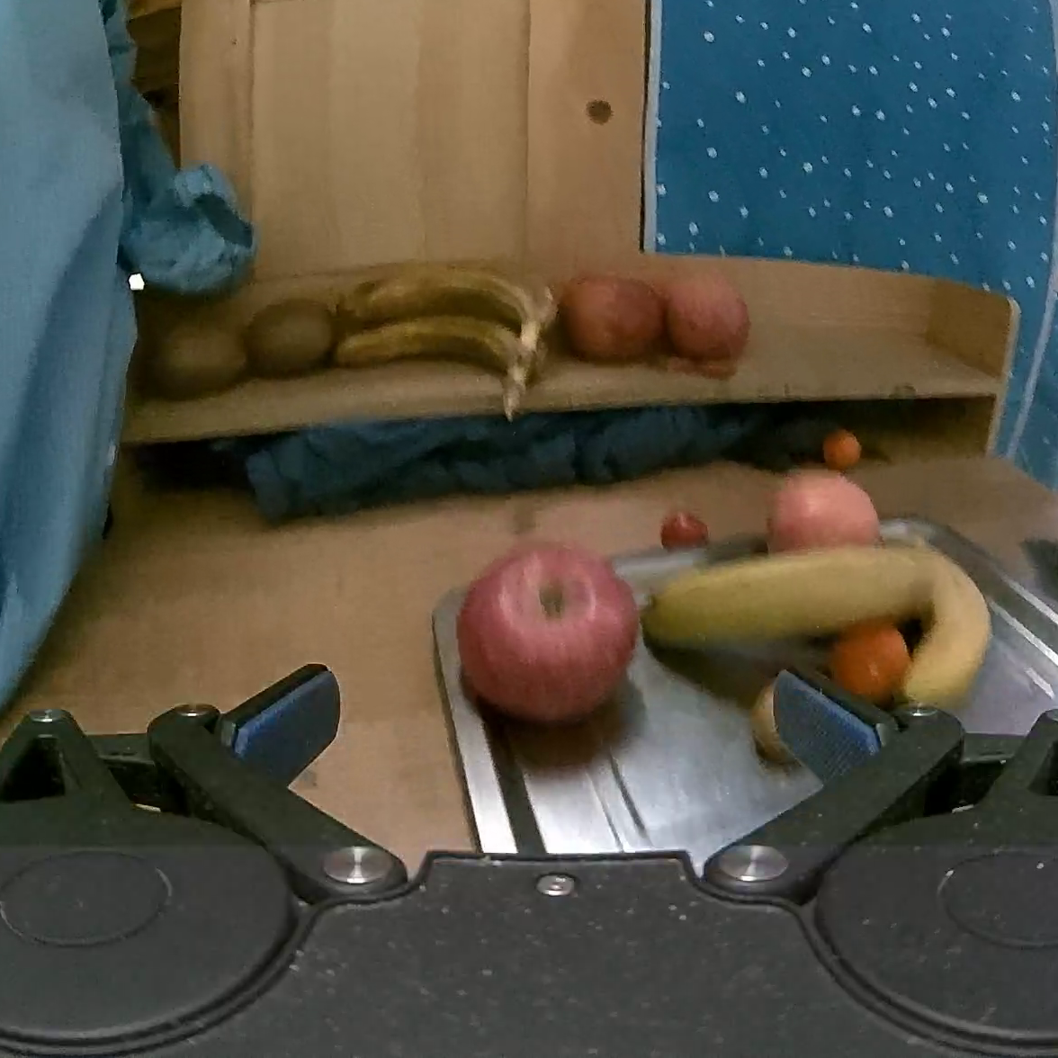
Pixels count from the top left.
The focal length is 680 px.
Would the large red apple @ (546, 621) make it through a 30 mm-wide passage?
No.

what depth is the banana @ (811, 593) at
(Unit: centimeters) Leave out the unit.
24.2

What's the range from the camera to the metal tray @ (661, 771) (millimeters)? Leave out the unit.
225

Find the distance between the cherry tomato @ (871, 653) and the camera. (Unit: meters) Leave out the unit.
0.241

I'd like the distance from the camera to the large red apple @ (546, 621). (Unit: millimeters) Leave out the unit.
228

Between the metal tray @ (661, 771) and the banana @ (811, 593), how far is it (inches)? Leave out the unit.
3.4

